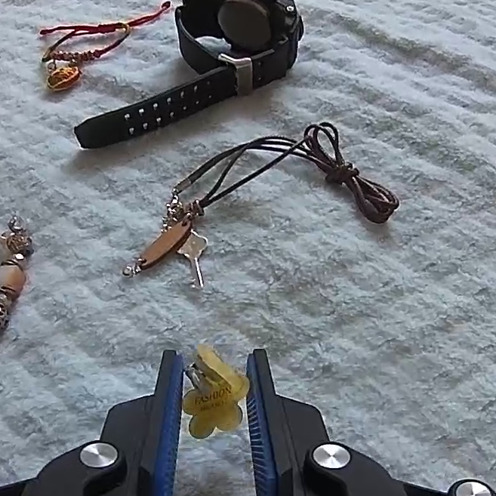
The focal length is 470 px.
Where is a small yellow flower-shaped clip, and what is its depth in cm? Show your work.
Location: (214, 400)
Endpoints: (210, 436), (221, 358)
Apparent span = √((221 - 210)² + (436 - 358)²) = 79 px
Real span ≈ 2.1 cm
Depth = focal length × real span / apparent span = 470 × 2.1 / 79 = 12.5 cm
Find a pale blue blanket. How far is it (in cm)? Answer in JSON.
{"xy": [474, 275], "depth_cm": 15.5}
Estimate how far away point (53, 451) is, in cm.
13.5
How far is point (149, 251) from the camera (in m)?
0.174
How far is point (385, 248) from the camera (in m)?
0.166
